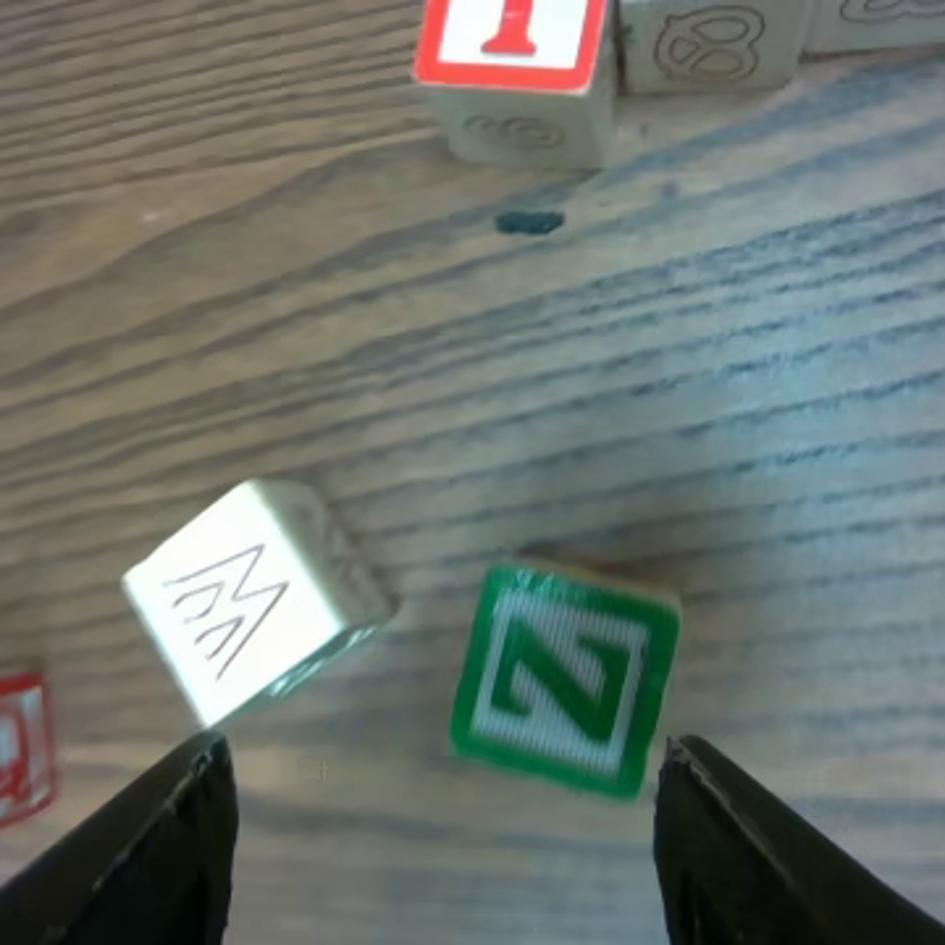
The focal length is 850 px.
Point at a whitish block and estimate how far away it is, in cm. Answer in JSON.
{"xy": [258, 599], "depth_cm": 14.0}
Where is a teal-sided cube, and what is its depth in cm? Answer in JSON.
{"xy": [573, 631], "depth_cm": 12.6}
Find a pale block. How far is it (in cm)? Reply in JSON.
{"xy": [702, 48], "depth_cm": 14.3}
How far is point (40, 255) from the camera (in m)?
0.19
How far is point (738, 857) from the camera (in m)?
0.07
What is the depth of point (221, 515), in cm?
14.3
